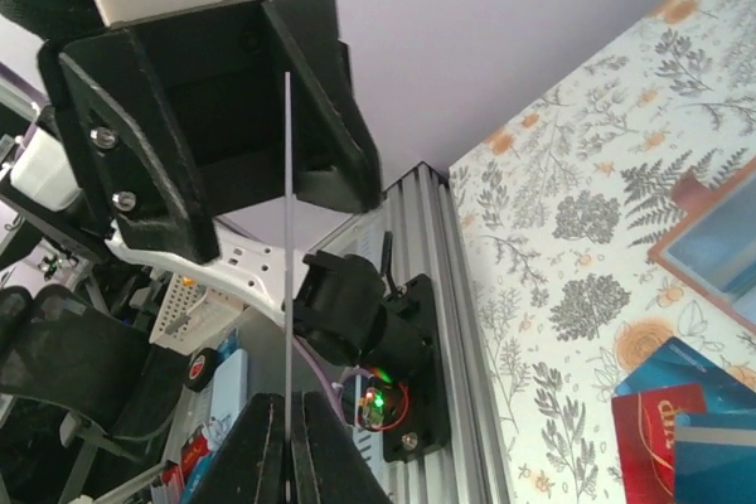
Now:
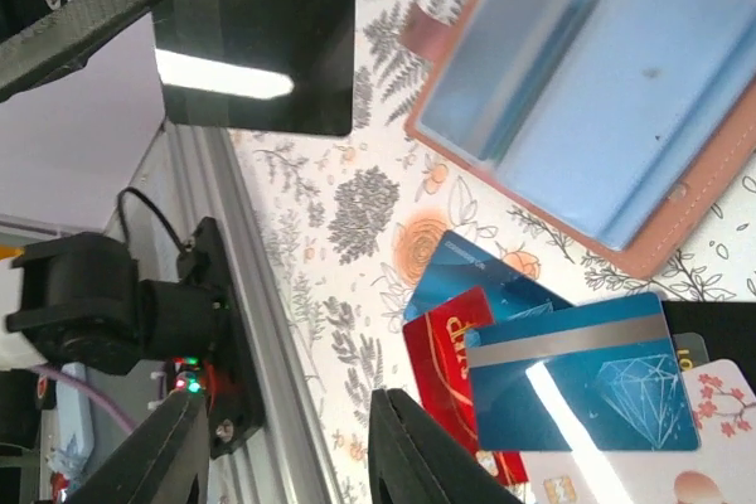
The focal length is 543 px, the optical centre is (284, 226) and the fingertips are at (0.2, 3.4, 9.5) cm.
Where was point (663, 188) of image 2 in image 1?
out of view
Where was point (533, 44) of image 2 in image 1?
out of view
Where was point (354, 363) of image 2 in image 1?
[555, 416]
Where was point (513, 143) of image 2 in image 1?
out of view
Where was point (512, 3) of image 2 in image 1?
out of view
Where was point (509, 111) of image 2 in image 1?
out of view
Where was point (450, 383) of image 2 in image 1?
[652, 449]
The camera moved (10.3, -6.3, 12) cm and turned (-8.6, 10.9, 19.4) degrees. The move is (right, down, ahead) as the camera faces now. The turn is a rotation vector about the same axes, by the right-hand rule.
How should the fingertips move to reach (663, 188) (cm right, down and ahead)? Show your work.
Match in image 1: out of view, so can't triangulate
Estimated depth ≈ 19.2 cm
Right of the camera ≈ 13.6 cm
Down from the camera ≈ -1.4 cm
From the fingertips = (right, down, depth) - fingertips = (13.6, -1.4, 19.2) - (0.2, 3.4, 9.5) = (13.4, -4.8, 9.7) cm
Is that point where the fingertips would close? no
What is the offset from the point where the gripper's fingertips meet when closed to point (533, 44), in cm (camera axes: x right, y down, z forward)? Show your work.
Match in image 1: out of view, so can't triangulate
Estimated depth ≈ 24.7 cm
Right of the camera = (x - centre x) · depth / focal length = (533 - 284) · 24.7 / 543 = 11.3 cm
Down from the camera = (y - centre y) · depth / focal length = (44 - 226) · 24.7 / 543 = -8.3 cm
From the fingertips = (right, down, depth) - fingertips = (11.3, -8.3, 24.7) - (0.2, 3.4, 9.5) = (11.1, -11.7, 15.2) cm
Is that point where the fingertips would close? no
